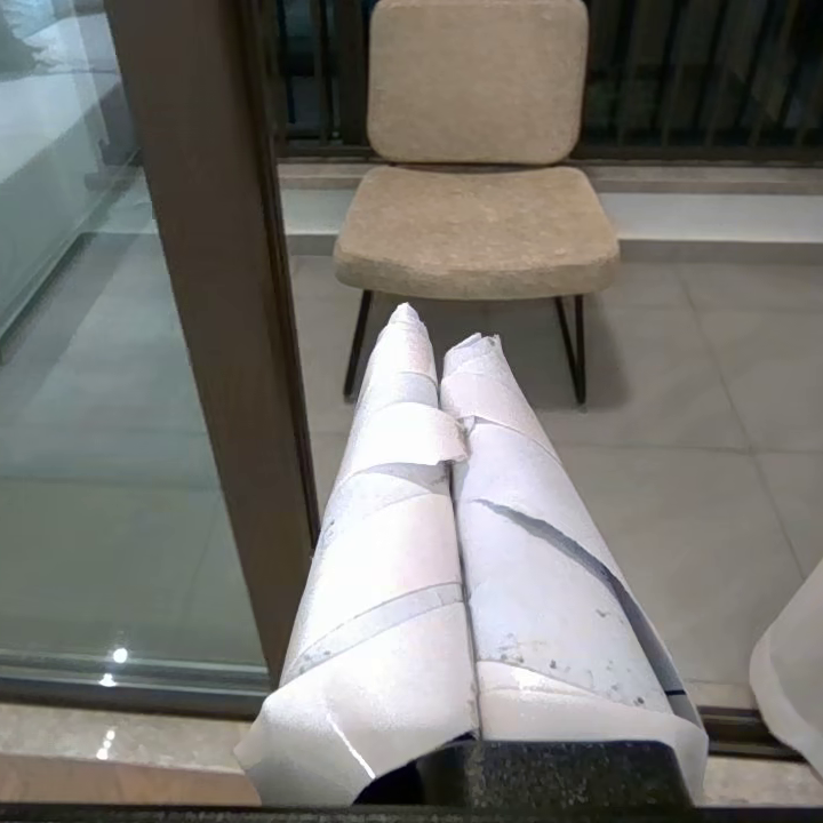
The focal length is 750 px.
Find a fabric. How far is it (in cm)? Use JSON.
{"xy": [476, 76], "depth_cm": 191.5}
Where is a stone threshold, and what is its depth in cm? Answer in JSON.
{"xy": [303, 175], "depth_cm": 233.3}
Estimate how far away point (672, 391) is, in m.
1.926
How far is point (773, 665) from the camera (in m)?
1.232
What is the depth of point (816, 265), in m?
2.326
